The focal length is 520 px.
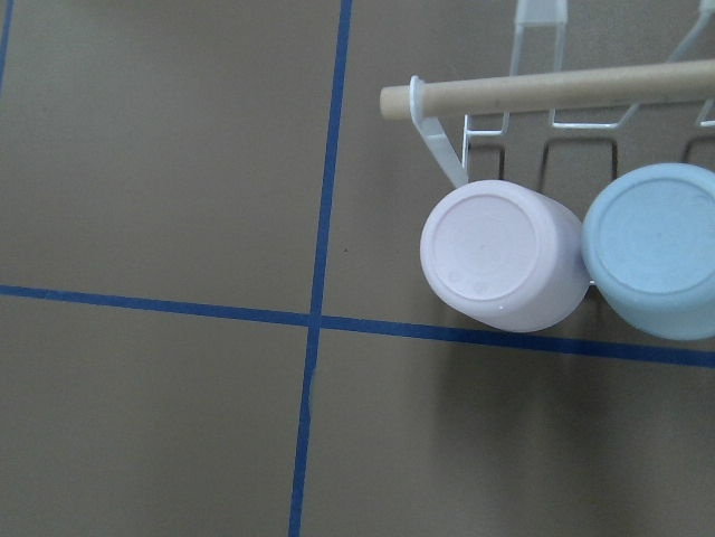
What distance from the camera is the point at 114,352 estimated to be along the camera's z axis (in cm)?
46.8

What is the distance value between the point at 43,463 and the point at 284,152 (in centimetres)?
36.9

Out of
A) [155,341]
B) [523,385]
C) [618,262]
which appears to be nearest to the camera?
[618,262]

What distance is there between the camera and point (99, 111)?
50.1 centimetres

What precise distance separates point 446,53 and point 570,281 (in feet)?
0.781

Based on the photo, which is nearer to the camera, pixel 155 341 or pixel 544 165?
pixel 544 165

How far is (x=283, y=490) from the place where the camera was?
40.0 centimetres

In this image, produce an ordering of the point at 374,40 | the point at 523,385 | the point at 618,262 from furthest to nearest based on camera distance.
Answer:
the point at 374,40
the point at 523,385
the point at 618,262

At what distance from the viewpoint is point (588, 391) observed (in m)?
0.337

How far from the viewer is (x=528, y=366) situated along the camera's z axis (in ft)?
1.149

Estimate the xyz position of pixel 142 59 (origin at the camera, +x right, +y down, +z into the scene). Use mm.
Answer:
(-205, -196, 490)

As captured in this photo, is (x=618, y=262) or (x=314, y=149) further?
(x=314, y=149)

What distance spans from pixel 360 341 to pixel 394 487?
107 mm

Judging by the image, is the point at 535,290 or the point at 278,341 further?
the point at 278,341

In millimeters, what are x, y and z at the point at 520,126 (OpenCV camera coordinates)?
(113, -98, 364)

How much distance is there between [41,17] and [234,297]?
38.5 cm

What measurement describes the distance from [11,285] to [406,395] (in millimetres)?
417

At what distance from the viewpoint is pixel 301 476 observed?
15.62 inches

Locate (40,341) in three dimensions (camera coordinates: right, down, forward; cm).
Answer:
(-30.8, 7.2, 49.9)

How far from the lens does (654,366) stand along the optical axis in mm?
326

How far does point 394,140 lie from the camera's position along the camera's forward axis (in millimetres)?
398

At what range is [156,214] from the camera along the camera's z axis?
467 mm

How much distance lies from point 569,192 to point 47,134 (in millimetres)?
497
